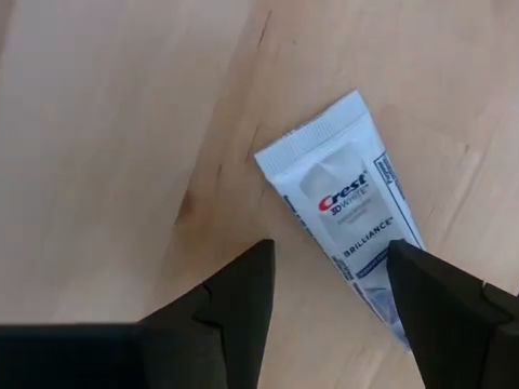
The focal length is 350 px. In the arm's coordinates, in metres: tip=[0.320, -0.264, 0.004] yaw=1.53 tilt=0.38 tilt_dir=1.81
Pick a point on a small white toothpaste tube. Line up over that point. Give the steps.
Small white toothpaste tube: at (345, 212)
Spot straight below the gripper: (334, 258)
Gap right in the image ≈ 0.001 m
Gap up in the image ≈ 0.015 m
Image right, in the arm's axes = (cos(yaw), sin(yaw)) = (cos(1.53), sin(1.53)) = (0.041, 0.999)
Image up, in the arm's axes = (-sin(yaw), cos(yaw)) = (-0.999, 0.041)
Move = gap right × image right + gap up × image up = 0.001 × (0.041, 0.999) + 0.015 × (-0.999, 0.041) = (-0.015, 0.002) m
Target = tip + move = (0.320, -0.264) + (-0.015, 0.002) = (0.305, -0.262) m
Distance to move = √((-0.015)² + 0.002²) = 0.015 m
Lined up before the move (within 0.02 m)? 0.015 < 0.02, so yes
